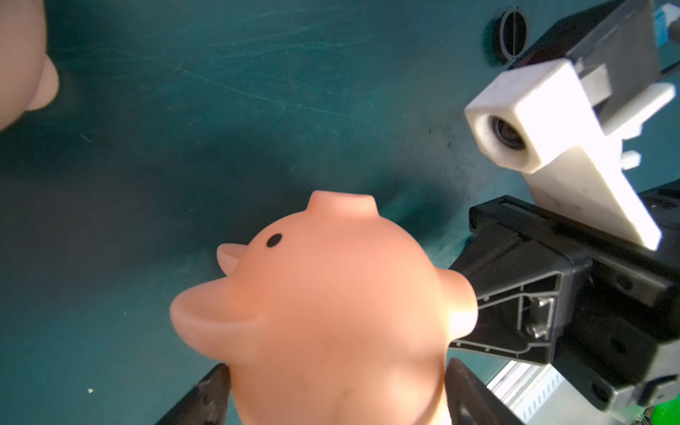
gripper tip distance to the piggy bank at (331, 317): 2.8 centimetres
